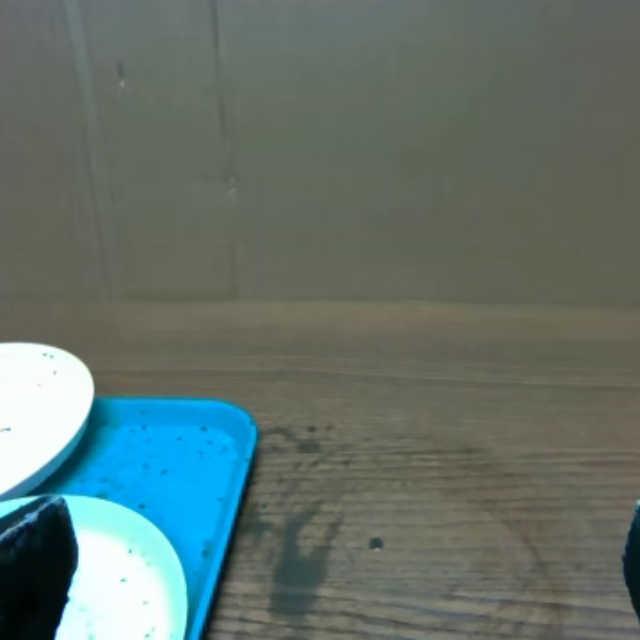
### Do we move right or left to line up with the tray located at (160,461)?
left

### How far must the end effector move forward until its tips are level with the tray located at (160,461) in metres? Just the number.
0.240

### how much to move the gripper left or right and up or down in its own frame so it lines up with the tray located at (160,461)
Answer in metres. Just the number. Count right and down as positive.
[-0.127, 0.178]

